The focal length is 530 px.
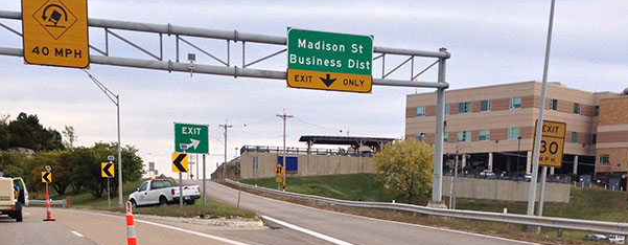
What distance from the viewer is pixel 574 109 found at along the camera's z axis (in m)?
67.2

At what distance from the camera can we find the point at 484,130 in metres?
68.4

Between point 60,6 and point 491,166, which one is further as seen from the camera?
point 491,166

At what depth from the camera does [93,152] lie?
61.3 m

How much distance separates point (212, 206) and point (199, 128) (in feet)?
21.6

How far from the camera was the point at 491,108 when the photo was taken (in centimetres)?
6744

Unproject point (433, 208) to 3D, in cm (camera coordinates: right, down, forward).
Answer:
(452, 328, 2016)

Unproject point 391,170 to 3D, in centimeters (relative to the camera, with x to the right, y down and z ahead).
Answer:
(828, 511, 5691)

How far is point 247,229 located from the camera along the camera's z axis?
52.9 ft

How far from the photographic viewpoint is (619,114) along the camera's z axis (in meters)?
63.7

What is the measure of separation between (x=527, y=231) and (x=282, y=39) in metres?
10.1

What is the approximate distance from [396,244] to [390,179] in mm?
45537

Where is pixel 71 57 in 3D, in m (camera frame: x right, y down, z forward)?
(-7.15, -1.92, 15.49)

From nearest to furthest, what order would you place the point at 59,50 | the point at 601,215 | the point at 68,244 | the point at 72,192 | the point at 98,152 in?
the point at 68,244 < the point at 59,50 < the point at 601,215 < the point at 98,152 < the point at 72,192

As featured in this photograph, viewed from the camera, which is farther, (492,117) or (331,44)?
(492,117)

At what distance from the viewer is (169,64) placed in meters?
17.2

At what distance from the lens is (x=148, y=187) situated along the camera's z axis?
2819 cm

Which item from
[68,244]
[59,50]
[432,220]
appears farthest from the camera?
[432,220]

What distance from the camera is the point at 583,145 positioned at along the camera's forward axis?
68.5m

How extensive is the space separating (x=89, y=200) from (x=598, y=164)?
6087 cm

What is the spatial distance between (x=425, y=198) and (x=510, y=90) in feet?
60.1

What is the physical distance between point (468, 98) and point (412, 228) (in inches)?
2220
